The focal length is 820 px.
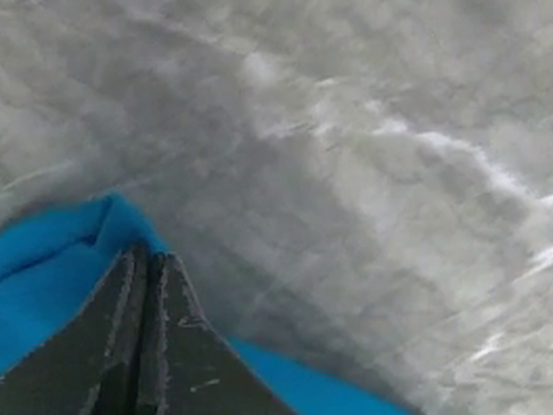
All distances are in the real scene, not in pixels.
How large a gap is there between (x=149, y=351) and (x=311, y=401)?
0.117 meters

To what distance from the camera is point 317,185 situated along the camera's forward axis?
188 mm

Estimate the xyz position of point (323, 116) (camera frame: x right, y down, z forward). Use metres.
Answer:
(0.010, -0.020, 0.181)

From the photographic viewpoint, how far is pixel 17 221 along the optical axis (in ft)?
0.545

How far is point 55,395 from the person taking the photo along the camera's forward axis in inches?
3.22

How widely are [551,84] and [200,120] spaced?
0.085 meters

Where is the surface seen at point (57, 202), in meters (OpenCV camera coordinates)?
(-0.046, -0.001, 0.167)

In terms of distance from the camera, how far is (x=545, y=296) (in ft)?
0.746

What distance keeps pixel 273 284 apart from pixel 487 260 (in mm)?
57

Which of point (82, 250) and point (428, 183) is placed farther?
point (428, 183)

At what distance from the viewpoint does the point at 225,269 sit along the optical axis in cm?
18.9

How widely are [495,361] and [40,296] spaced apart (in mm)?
128

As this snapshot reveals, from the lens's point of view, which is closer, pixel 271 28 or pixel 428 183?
pixel 271 28

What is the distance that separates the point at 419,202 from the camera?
0.200 metres

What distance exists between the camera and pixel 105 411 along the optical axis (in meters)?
0.079

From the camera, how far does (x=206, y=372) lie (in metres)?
0.091

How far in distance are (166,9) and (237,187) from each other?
0.141ft

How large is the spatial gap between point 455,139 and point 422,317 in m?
0.049

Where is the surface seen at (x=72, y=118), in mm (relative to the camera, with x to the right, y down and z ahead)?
(-41, -18, 161)

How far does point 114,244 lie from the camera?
0.560 feet
